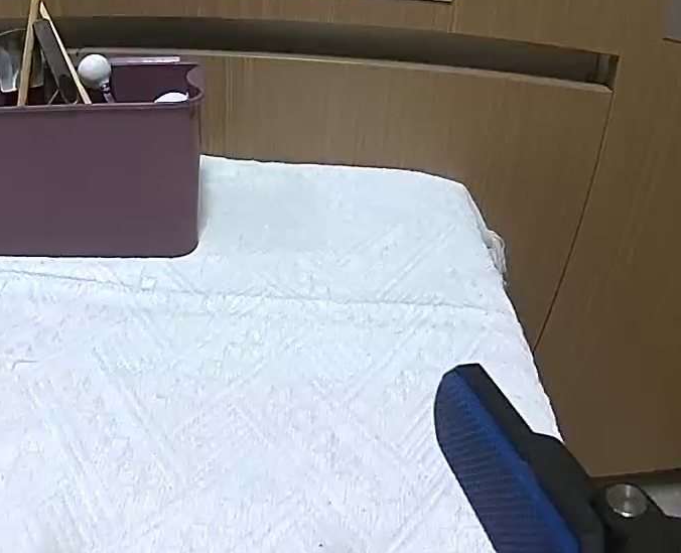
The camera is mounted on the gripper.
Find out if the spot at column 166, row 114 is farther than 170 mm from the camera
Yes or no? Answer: Yes
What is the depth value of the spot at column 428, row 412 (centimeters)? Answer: 31.1 cm
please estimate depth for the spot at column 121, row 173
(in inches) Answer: 13.5 in
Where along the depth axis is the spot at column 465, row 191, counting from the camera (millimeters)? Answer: 504 mm
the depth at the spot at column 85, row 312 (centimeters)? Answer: 33.6 cm
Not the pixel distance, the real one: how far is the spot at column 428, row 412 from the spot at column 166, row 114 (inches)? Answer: 8.4 in
